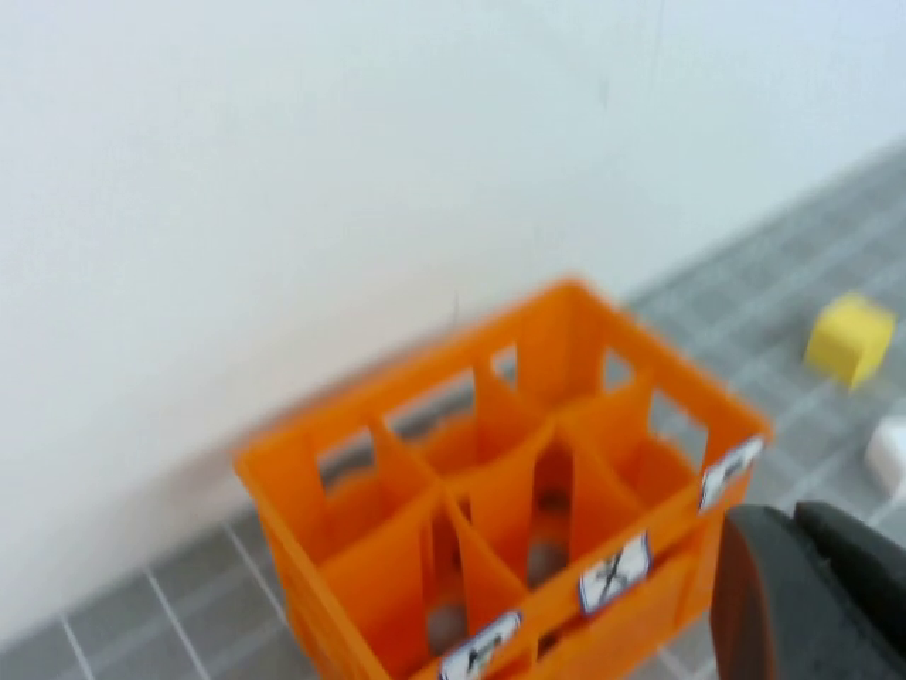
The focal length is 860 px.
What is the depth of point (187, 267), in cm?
42.6
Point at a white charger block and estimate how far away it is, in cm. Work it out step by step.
Location: (885, 454)
Edge pixels: (885, 418), (885, 489)
Apparent size = 489 − 418 = 71 px
True size ≈ 4.4 cm
Distance = focal length × true size / apparent size = 860 × 4.4 / 71 = 53.3 cm
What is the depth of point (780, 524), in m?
0.10
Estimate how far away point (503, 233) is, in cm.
54.5
